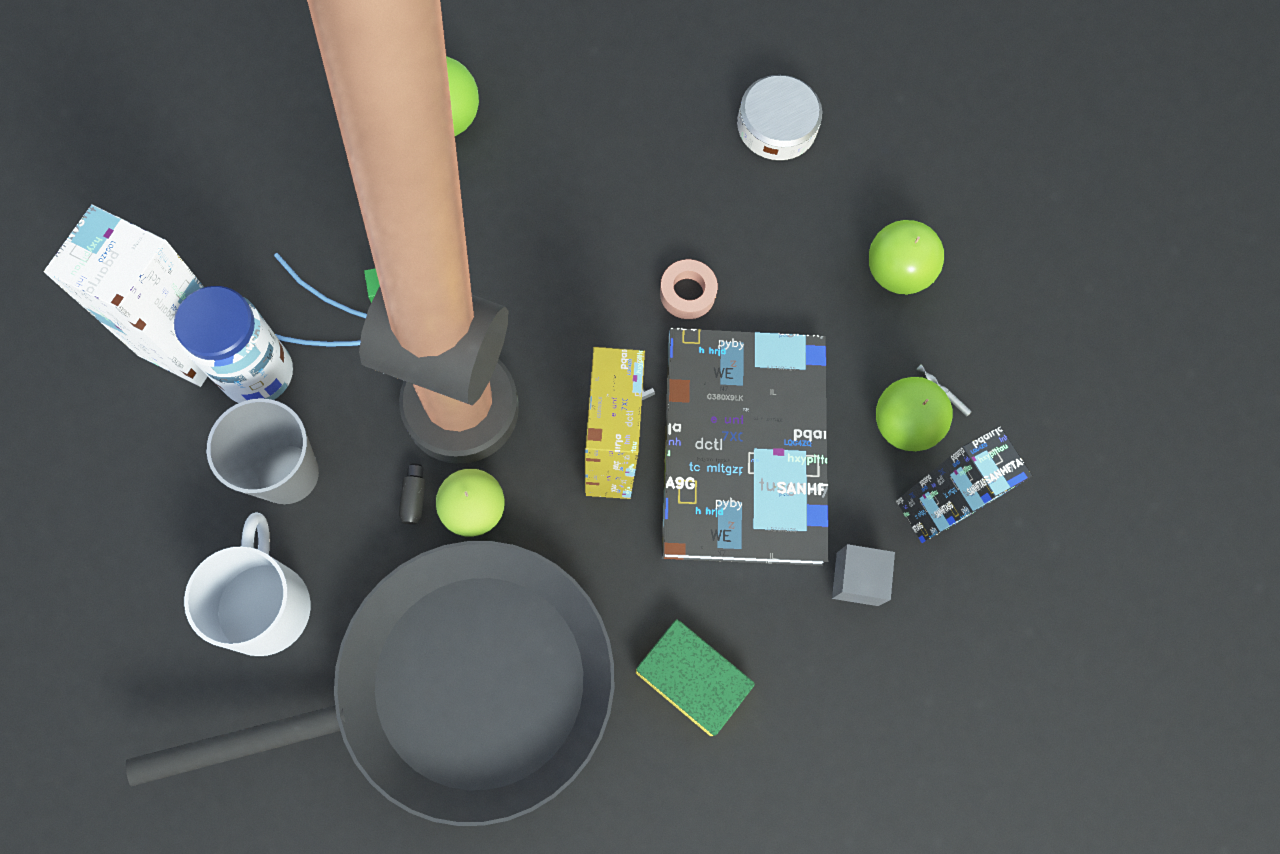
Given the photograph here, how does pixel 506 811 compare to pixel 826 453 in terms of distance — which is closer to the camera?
pixel 506 811

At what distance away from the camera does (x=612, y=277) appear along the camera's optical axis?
3.645 feet

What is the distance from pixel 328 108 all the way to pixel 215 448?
0.41m

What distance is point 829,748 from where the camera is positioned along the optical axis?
990mm

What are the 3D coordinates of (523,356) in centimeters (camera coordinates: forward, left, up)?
(108.3, 11.4, 6.9)

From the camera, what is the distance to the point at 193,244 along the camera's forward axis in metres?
1.10

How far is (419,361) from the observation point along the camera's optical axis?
0.84 meters

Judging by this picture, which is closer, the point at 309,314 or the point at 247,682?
the point at 247,682

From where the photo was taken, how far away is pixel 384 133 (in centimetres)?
59.5

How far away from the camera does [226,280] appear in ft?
3.58

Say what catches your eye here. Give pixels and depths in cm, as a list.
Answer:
- sponge (694, 678): 97.5 cm
- cup (263, 452): 103.2 cm

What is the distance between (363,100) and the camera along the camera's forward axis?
1.871ft

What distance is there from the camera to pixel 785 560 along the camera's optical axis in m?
1.03

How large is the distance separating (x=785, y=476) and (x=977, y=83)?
504mm

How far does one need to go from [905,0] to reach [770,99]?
0.739 feet

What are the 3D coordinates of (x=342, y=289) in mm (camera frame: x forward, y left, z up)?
(1094, 295, 136)

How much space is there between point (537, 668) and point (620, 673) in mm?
75

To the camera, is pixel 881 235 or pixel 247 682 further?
pixel 881 235
